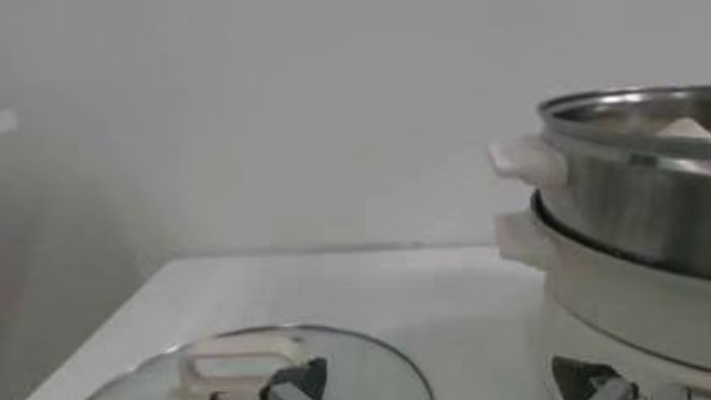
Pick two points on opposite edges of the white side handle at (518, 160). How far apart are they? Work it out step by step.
Physical span ≈ 4.8 cm
Opposite edges: (491, 160), (564, 160)
Apparent span = 564 - 491 = 73 px
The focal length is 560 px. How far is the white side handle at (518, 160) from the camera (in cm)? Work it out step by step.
Depth = focal length · physical span / apparent span = 560 · 4.8 / 73 = 36.8 cm
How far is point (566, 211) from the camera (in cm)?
36.2
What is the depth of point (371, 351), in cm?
51.1
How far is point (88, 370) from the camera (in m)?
0.506
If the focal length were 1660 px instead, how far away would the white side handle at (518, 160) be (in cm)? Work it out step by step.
Depth = focal length · physical span / apparent span = 1660 · 4.8 / 73 = 109.2 cm
